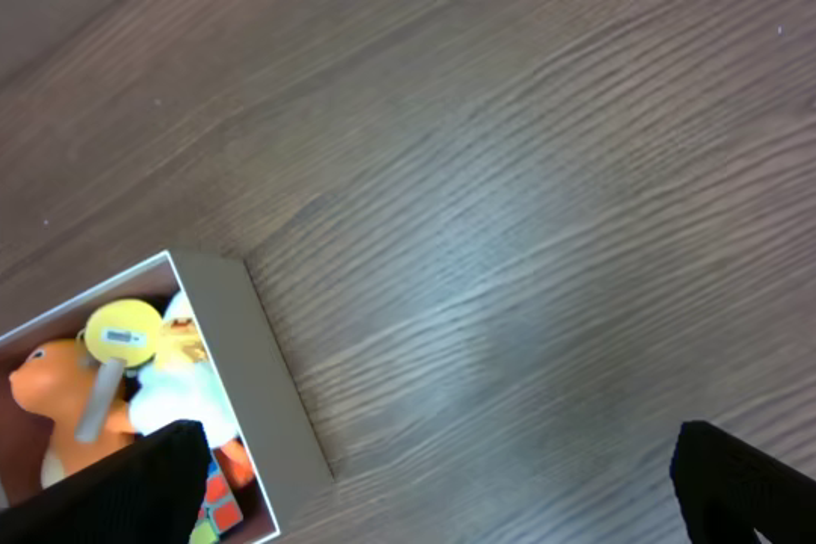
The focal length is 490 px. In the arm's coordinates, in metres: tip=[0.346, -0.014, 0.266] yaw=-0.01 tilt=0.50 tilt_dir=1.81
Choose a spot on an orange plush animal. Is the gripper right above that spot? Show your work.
Orange plush animal: pixel (52, 383)
Where the gripper would land: (484, 337)
Offset right in the picture: about -0.315 m
Offset up in the picture: about -0.034 m
Picture right, in the arm's axes = (cos(yaw), sin(yaw)) = (cos(-0.01), sin(-0.01)) = (1.000, -0.010)
Picture up, in the arm's axes = (-sin(yaw), cos(yaw)) = (0.010, 1.000)
Move = offset right * picture right + offset up * picture up = -0.315 * (1.000, -0.010) + (-0.034) * (0.010, 1.000) = (-0.315, -0.031) m
Target = tip + move = (0.346, -0.014) + (-0.315, -0.031) = (0.031, -0.045) m
Distance to move = sqrt((-0.315)^2 + (-0.031)^2) = 0.317 m
Lined up (within 0.02 m)? 0.317 >= 0.02, so no
